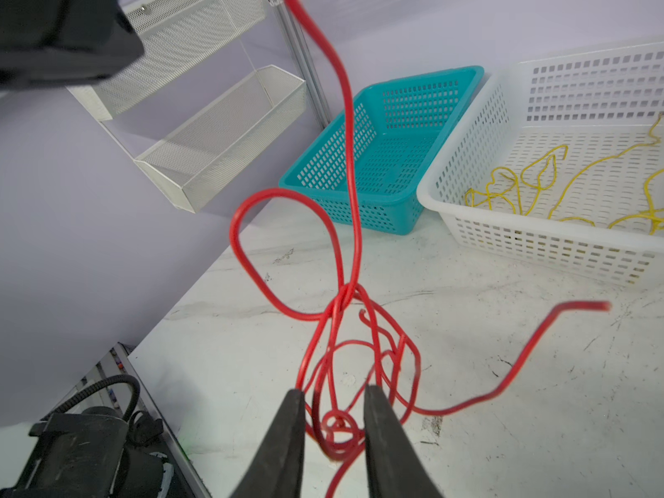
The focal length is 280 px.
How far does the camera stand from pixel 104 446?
10.51 inches

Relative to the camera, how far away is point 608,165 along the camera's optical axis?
38.2 cm

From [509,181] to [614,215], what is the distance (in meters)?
0.128

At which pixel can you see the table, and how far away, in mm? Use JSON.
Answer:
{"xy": [584, 410], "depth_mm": 247}

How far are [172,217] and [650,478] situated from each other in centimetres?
71.0

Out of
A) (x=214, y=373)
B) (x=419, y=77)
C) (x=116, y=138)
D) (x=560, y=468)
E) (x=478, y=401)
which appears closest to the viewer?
(x=560, y=468)

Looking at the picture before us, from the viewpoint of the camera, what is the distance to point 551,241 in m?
0.278

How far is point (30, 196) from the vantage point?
0.423 meters

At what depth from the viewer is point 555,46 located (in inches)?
17.33

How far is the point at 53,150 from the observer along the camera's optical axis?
0.429 meters

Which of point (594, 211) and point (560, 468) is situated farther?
point (594, 211)

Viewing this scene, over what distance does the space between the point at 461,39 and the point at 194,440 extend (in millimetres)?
737

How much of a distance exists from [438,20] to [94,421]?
734 millimetres

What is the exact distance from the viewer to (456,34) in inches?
19.88

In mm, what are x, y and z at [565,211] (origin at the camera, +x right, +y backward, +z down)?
(302, -362, -46)

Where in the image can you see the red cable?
(352, 172)

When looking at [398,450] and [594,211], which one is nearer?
[398,450]

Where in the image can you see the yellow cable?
(653, 220)

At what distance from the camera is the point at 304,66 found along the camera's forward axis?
728mm

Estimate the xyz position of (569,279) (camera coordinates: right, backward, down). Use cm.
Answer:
(26.9, -31.8, 3.2)
